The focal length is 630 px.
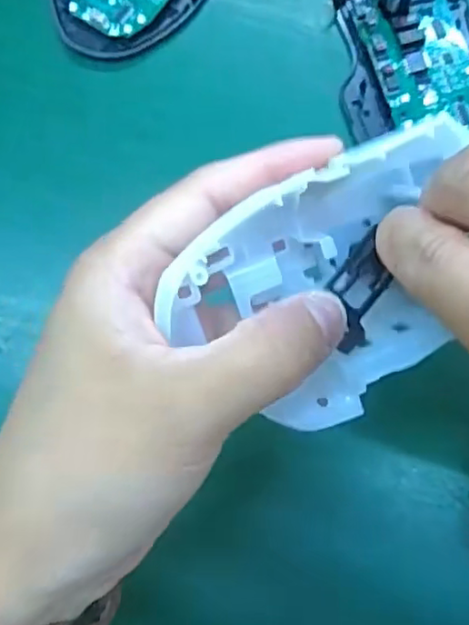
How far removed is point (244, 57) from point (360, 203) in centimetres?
16.9

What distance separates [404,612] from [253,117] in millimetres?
247

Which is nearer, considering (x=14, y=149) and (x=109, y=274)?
(x=109, y=274)

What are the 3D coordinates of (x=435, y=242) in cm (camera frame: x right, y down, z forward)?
(4.6, -1.6, 13.9)

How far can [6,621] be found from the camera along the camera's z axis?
15.2 cm

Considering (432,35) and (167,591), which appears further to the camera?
(432,35)

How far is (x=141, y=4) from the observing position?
0.31 m

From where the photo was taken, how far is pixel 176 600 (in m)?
0.26

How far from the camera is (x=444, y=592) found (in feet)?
0.85

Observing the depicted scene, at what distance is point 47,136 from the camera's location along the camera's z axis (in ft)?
1.04

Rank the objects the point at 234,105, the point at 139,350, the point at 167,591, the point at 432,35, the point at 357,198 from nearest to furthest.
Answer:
the point at 139,350
the point at 357,198
the point at 167,591
the point at 432,35
the point at 234,105

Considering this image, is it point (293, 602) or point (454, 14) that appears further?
point (454, 14)

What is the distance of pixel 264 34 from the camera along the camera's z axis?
0.32 metres

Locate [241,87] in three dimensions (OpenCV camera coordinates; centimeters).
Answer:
(0.4, -11.9, 32.8)

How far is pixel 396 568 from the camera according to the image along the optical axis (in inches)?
10.41

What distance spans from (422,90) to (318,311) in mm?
180

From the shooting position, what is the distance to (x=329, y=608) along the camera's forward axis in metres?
0.26

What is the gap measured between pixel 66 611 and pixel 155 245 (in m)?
0.10

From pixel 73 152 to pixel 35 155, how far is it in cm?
1.8

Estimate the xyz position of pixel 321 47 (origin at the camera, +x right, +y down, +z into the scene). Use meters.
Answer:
(0.046, -0.141, 0.326)

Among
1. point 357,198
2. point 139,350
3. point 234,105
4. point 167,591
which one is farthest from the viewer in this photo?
point 234,105

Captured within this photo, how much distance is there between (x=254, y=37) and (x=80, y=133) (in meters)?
0.10

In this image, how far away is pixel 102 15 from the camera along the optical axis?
1.023ft
